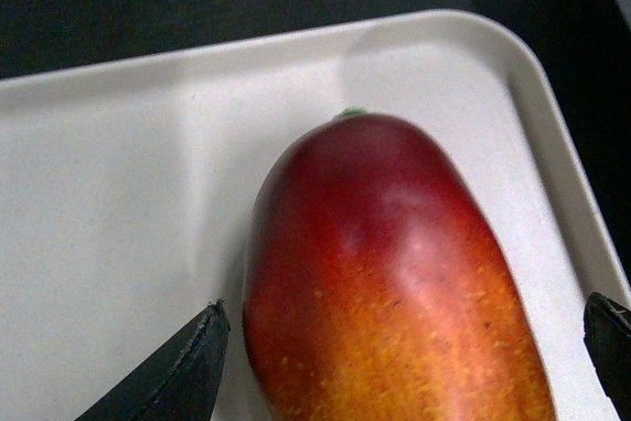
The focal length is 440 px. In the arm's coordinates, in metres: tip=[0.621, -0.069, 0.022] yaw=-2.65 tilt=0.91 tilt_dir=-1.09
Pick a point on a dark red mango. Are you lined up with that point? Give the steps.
Dark red mango: pixel (392, 308)
Spot straight below the gripper: (402, 309)
Error right in the picture ≈ -0.004 m
Error up in the picture ≈ -0.003 m
Picture right, in the arm's axes = (cos(yaw), sin(yaw)) = (cos(-2.65), sin(-2.65)) = (-0.882, -0.472)
Picture up, in the arm's axes = (-sin(yaw), cos(yaw)) = (0.472, -0.882)
Move = error right × picture right + error up × picture up = -0.004 × (-0.882, -0.472) + (-0.003) × (0.472, -0.882) = (0.002, 0.005) m
Target = tip + move = (0.621, -0.069) + (0.002, 0.005) = (0.623, -0.064) m
Length of the move = √(0.002² + 0.005²) = 0.005 m
Lined up (within 0.02 m)? 0.005 < 0.02, so yes
